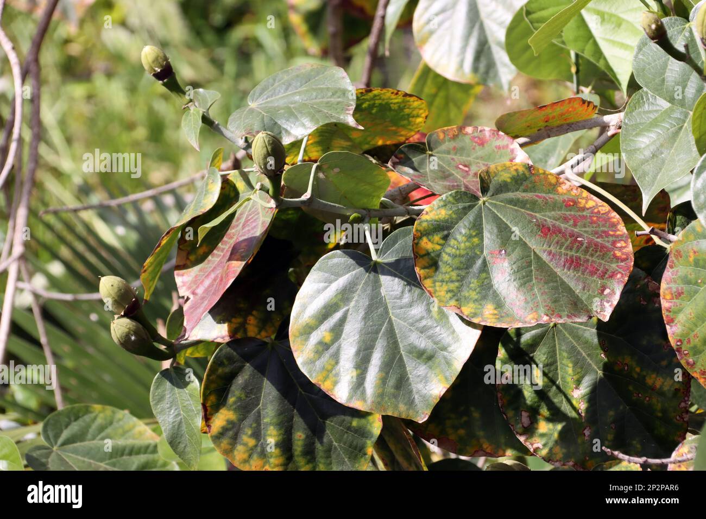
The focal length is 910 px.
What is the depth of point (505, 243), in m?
0.471
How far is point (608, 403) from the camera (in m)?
0.483
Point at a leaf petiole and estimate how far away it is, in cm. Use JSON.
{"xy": [614, 201], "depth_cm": 49.2}
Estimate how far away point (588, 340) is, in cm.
48.9
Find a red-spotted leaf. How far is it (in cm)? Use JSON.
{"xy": [522, 251], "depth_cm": 46.6}
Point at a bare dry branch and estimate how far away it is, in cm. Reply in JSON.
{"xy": [649, 459], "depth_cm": 46.7}
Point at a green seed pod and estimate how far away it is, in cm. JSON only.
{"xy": [136, 339], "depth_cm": 48.0}
